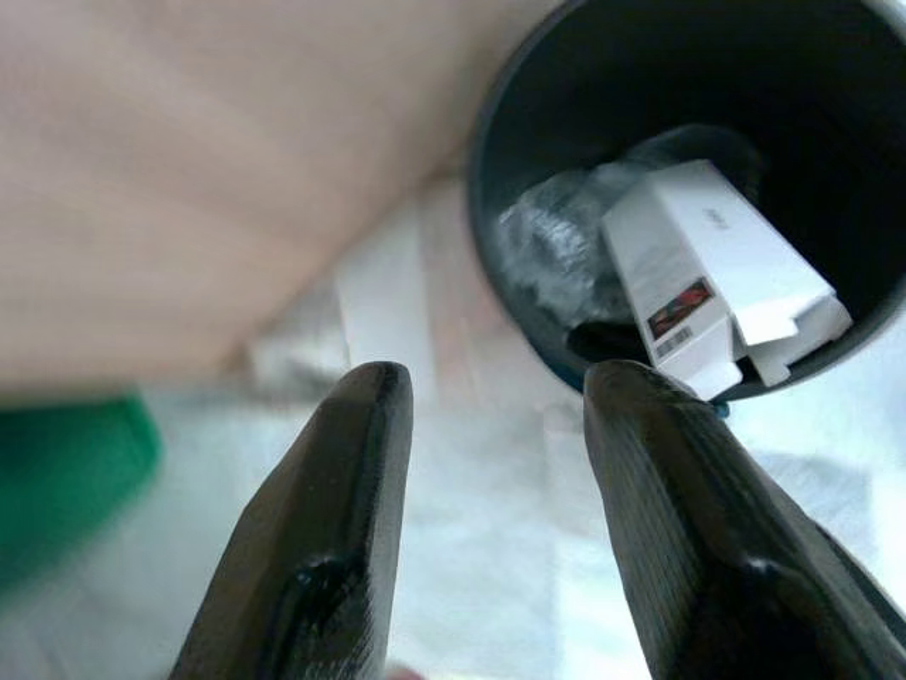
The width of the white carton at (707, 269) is 12 cm.
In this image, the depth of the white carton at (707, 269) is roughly 39 cm.
